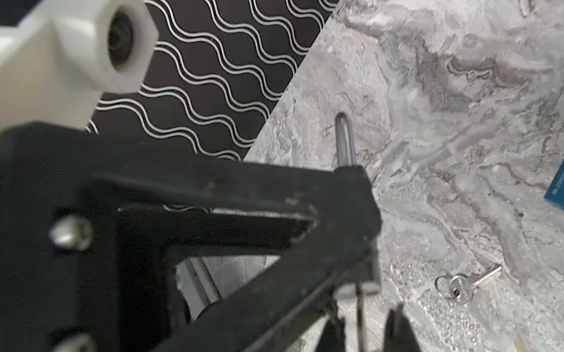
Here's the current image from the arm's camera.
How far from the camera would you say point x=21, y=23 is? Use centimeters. 13.4
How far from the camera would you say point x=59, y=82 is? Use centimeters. 14.3
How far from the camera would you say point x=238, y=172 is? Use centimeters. 10.2
